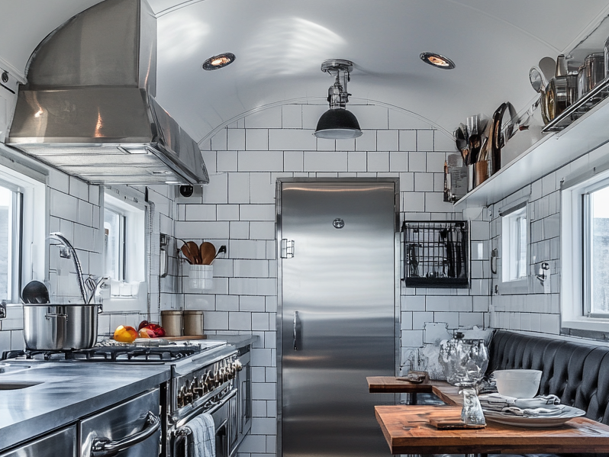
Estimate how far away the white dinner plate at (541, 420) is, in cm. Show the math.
Edges: (486, 419), (585, 414)
Actual size ≈ 25.3 cm
Size in the image = √((585 − 486)² + (419 − 414)²) = 99 px
Focal length ≈ 730 px
Depth = focal length × actual size ÷ size in the image = 730 × 25.3 ÷ 99 = 186.6 cm
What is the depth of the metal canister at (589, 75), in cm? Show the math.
Edges: (602, 52), (578, 98)
Actual size ≈ 17.1 cm
Size in the image = √((602 − 578)² + (98 − 52)²) = 52 px
Depth = focal length × actual size ÷ size in the image = 730 × 17.1 ÷ 52 = 240.1 cm
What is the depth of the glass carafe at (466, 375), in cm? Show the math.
Edges: (469, 338), (465, 423)
Actual size ≈ 26.1 cm
Size in the image = √((469 − 465)² + (423 − 338)²) = 85 px
Depth = focal length × actual size ÷ size in the image = 730 × 26.1 ÷ 85 = 224.2 cm
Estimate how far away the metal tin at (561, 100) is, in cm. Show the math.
Edges: (554, 76), (553, 119)
Actual size ≈ 15.9 cm
Size in the image = √((554 − 553)² + (119 − 76)²) = 43 px
Depth = focal length × actual size ÷ size in the image = 730 × 15.9 ÷ 43 = 269.9 cm
